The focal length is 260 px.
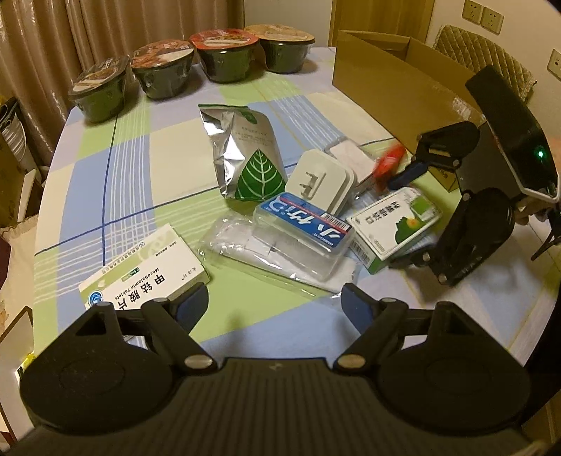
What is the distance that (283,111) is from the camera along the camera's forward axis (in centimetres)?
37.0

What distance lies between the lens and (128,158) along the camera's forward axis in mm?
307

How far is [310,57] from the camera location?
53.0cm

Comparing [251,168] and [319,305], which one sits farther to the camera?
[251,168]

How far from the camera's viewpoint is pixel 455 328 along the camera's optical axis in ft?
0.209

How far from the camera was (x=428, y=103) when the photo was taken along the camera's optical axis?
0.252 m

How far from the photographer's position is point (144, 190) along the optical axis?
0.895 ft

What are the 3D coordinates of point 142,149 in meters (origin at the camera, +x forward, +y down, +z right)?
(0.317, -0.102, -0.183)

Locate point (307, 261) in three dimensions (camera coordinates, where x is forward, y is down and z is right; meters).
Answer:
(0.200, 0.029, 0.025)

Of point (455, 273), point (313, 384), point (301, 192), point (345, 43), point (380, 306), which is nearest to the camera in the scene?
point (313, 384)

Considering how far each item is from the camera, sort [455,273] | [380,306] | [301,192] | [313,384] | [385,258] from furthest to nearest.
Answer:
[301,192]
[385,258]
[455,273]
[380,306]
[313,384]

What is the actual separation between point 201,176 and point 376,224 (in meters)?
0.193

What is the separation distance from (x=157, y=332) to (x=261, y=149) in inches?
8.79

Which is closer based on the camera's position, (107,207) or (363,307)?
(363,307)

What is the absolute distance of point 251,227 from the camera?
0.736 ft

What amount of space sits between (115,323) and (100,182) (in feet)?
0.961

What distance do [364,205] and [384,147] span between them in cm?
12.0

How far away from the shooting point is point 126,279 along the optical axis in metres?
0.185

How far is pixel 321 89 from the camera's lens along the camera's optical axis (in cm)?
41.9

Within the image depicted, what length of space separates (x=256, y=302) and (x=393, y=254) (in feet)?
0.397

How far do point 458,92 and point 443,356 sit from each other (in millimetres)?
515

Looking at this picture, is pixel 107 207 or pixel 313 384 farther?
pixel 107 207

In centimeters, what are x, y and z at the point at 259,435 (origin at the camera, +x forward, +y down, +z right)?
(3.3, 3.6, -0.3)
